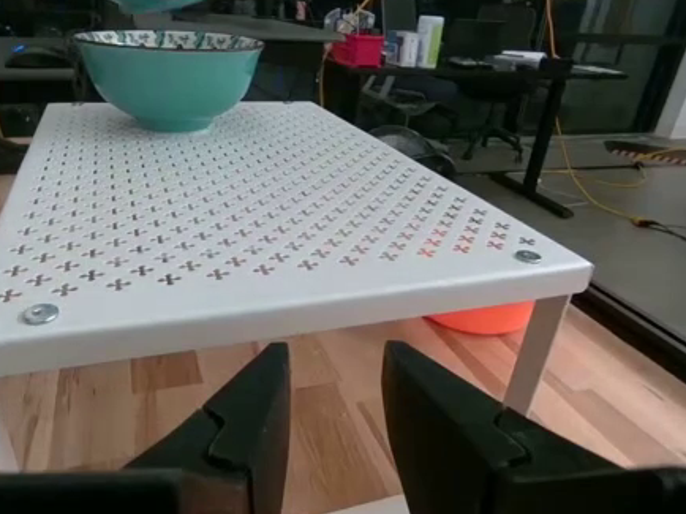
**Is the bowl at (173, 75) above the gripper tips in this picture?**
yes

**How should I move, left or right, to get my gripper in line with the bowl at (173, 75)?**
left

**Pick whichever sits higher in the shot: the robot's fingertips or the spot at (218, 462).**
the robot's fingertips

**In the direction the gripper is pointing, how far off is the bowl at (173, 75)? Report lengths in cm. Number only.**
21.5

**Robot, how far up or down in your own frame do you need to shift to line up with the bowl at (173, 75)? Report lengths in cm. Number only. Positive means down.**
-6.0

